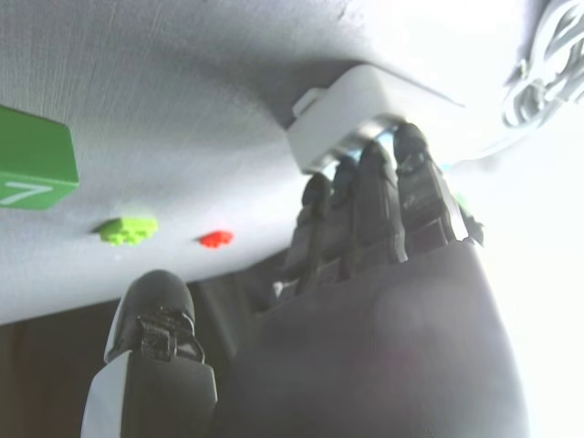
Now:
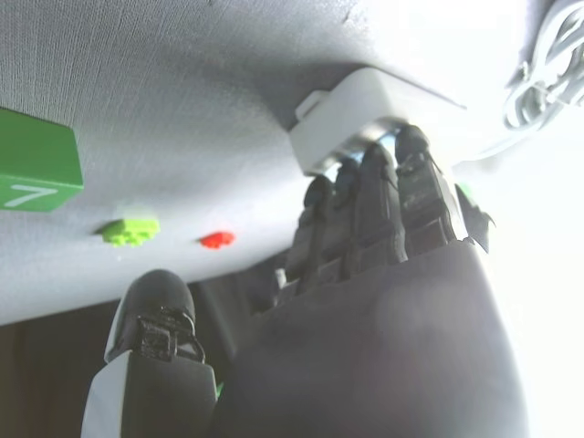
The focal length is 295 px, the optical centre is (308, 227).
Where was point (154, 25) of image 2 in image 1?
[149, 21]
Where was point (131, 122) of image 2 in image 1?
[127, 120]
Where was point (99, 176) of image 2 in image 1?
[95, 174]
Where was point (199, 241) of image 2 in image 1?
[197, 240]
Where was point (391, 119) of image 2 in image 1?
[388, 116]
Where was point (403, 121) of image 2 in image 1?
[401, 119]
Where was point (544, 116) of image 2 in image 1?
[542, 114]
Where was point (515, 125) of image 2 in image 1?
[513, 123]
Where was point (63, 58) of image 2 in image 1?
[57, 55]
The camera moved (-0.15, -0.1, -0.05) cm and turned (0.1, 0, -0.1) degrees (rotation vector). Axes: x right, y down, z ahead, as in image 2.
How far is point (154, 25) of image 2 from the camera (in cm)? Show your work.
Match in image 1: (149, 21)
Lens distortion: small
Without the rotation = (149, 21) rotated by (-0.1, 0, 0.1) degrees = (150, 21)
Parallax in x = 150 - 154 = -4 px, too small to triangulate
Depth by eye ≈ 9.6 cm
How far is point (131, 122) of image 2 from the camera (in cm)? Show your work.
Match in image 1: (127, 120)
Lens distortion: small
Without the rotation = (127, 120) rotated by (-0.1, 0, 0.1) degrees = (127, 120)
Parallax in x = 127 - 131 = -4 px, too small to triangulate
Depth by eye ≈ 13.7 cm
